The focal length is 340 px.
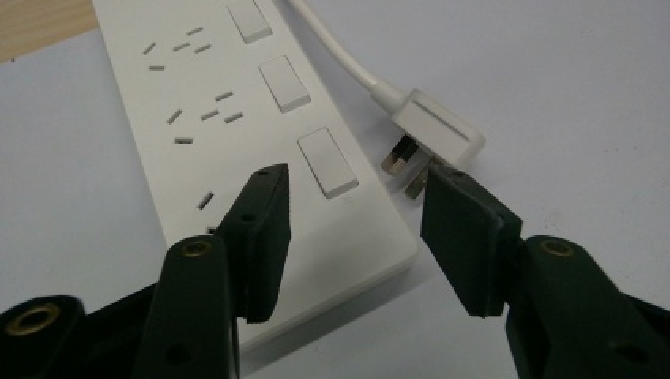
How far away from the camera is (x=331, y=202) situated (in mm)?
133

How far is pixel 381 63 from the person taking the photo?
18.6cm

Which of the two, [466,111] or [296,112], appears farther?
[466,111]

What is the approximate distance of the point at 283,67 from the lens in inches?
6.19

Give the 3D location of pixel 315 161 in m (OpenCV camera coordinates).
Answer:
(-0.008, -0.011, 0.139)

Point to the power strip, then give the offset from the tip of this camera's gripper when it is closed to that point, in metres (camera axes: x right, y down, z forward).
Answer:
(237, 142), offset (-0.051, -0.022, 0.033)

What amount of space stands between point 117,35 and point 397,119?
14.7 centimetres

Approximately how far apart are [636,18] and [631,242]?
132mm

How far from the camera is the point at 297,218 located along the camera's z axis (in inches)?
5.18

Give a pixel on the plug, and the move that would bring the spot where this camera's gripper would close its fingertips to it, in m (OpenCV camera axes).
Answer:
(435, 135), offset (0.029, -0.023, 0.021)

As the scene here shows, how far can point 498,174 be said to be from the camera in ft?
0.525

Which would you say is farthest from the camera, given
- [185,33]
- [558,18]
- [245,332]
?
[558,18]

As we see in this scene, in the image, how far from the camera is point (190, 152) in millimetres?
145

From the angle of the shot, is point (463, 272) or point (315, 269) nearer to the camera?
point (463, 272)

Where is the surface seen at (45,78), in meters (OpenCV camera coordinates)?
(-0.165, -0.064, 0.194)

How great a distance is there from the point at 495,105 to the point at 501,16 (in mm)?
62

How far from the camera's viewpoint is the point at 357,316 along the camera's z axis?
0.461 ft

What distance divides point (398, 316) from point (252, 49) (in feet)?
0.452

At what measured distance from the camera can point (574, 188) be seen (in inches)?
6.14
